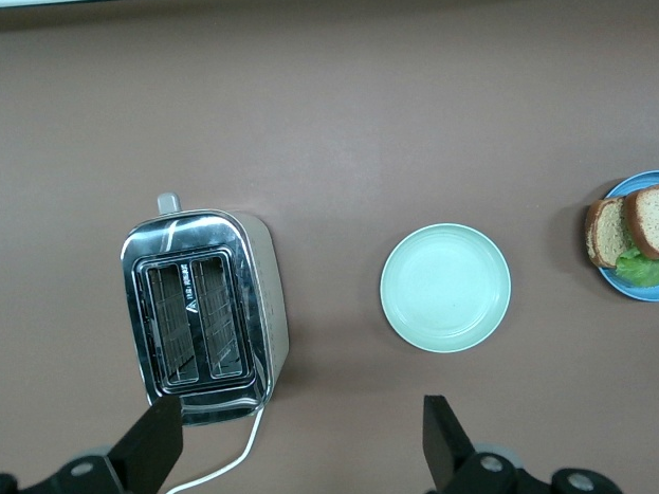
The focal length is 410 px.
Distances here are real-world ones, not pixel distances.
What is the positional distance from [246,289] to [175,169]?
287 mm

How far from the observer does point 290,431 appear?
66.4cm

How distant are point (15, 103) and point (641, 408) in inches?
43.61

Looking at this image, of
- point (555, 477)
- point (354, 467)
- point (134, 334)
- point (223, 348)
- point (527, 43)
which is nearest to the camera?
point (555, 477)

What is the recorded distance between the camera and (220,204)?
645mm

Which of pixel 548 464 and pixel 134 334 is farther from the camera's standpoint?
pixel 548 464

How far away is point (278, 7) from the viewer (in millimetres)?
626

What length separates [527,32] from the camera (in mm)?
621

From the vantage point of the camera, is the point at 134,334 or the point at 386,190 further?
the point at 386,190

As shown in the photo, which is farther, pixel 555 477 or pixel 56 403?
pixel 56 403

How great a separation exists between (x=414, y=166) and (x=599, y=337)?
40.2 cm

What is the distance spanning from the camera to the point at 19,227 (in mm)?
653

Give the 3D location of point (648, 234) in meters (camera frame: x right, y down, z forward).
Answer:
(0.440, -0.017, 0.559)

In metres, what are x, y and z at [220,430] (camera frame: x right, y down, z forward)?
(-0.178, 0.299, 0.665)

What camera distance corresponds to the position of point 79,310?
659mm

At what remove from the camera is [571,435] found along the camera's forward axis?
25.79 inches

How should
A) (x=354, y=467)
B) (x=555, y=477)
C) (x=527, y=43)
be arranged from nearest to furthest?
1. (x=555, y=477)
2. (x=527, y=43)
3. (x=354, y=467)

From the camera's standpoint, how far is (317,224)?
0.644 metres

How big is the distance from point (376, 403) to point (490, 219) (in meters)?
0.345

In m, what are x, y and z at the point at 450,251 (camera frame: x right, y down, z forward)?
(0.187, 0.007, 0.635)

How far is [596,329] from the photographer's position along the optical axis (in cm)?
64.5

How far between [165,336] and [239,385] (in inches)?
4.04

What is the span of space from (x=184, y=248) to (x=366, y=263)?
29.0cm
